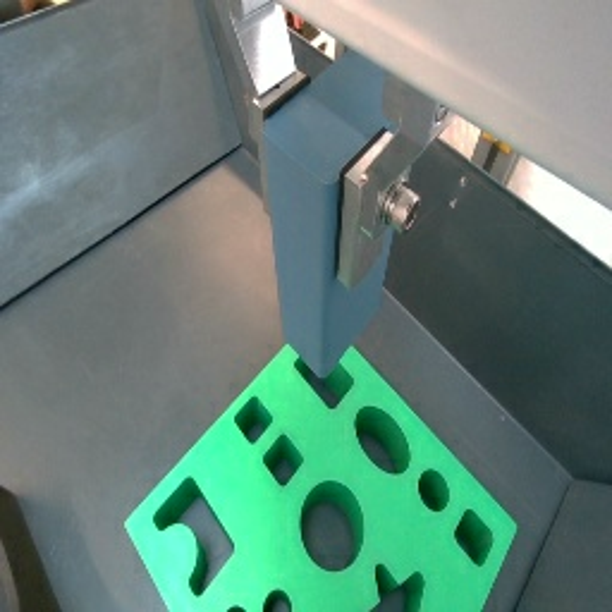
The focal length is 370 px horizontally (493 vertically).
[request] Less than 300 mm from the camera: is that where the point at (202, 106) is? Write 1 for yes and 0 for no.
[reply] 0
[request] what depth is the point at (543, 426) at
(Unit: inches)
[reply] 14.9 in.
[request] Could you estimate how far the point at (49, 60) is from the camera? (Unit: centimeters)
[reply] 38.7 cm.
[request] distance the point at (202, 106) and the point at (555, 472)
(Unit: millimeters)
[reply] 546 mm.
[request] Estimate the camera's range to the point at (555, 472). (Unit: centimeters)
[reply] 37.9 cm.
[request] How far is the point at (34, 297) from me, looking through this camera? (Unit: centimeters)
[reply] 43.9 cm.
